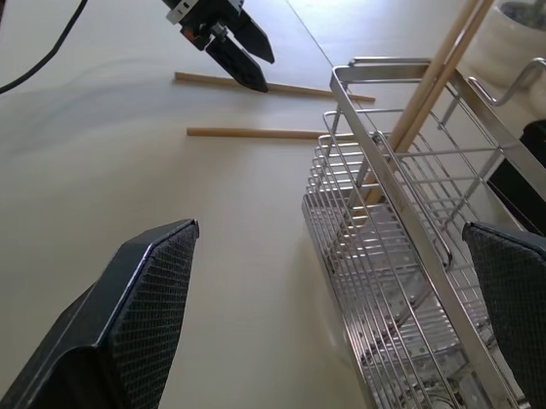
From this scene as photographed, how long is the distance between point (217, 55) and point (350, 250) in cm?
22.6

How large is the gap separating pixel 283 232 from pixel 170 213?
0.10 meters

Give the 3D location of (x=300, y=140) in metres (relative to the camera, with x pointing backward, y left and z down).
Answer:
(-0.403, -0.029, -0.067)

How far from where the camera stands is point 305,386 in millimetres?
246

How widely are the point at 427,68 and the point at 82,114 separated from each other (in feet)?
1.05

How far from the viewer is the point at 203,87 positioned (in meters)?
0.44

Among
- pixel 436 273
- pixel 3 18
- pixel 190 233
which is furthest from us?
pixel 3 18

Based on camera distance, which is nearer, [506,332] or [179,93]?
[506,332]

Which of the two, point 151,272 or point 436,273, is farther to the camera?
point 436,273

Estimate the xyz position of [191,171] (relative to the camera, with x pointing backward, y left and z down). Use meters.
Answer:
(-0.354, 0.074, -0.030)

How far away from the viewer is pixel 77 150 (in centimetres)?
35.0

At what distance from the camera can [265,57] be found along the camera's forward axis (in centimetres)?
40.8

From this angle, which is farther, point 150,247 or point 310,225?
point 310,225

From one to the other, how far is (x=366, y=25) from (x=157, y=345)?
2.063ft

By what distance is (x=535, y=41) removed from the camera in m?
0.48

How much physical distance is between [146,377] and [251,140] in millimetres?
340

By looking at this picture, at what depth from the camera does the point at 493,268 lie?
0.09m

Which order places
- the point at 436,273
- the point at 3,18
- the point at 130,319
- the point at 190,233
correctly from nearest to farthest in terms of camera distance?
1. the point at 130,319
2. the point at 190,233
3. the point at 436,273
4. the point at 3,18

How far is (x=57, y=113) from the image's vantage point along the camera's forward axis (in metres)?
0.38

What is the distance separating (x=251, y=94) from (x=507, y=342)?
40.0 centimetres

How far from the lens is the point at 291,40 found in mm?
531

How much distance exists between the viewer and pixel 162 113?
0.40 m

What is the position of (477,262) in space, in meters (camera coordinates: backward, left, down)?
(-0.096, -0.052, 0.015)
